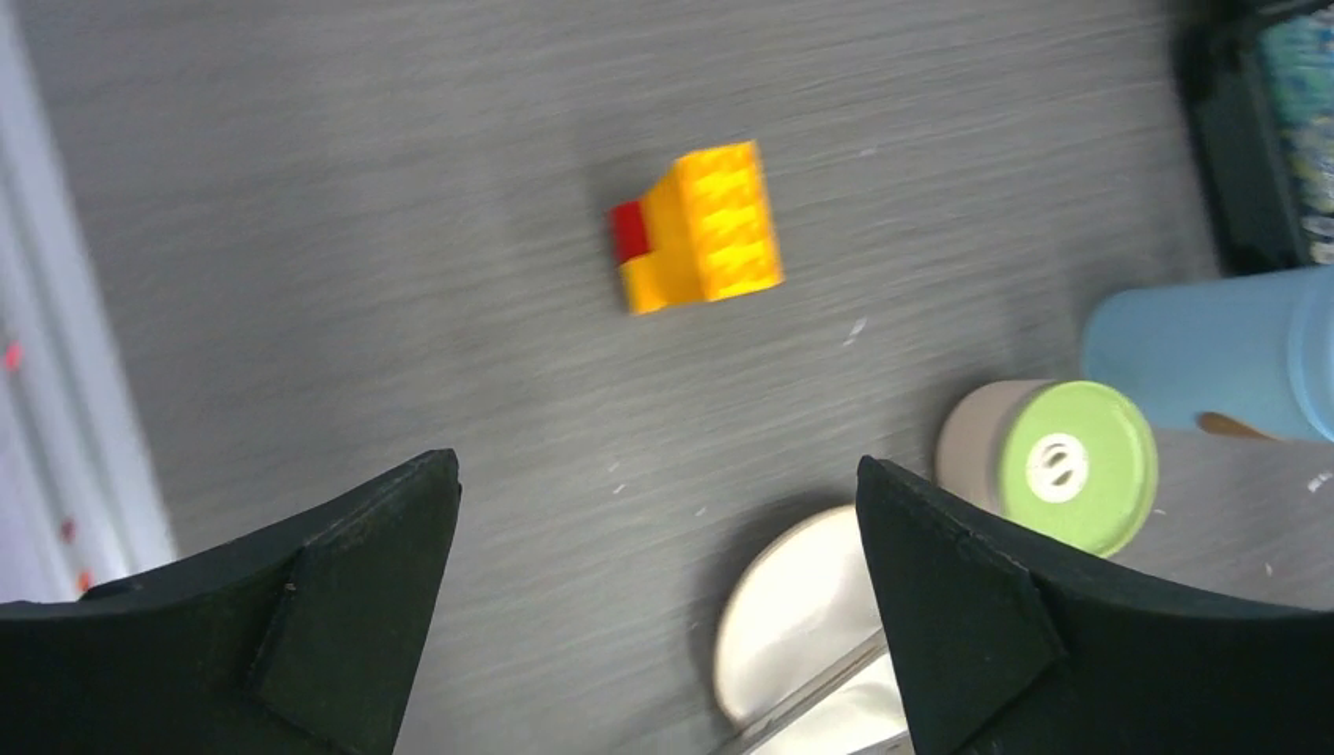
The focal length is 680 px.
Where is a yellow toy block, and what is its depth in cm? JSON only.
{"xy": [697, 247], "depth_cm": 29.6}
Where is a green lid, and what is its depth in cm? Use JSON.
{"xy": [1076, 471], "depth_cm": 42.4}
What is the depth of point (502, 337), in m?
0.41
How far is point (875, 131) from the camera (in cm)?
46.5
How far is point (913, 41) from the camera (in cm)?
47.2
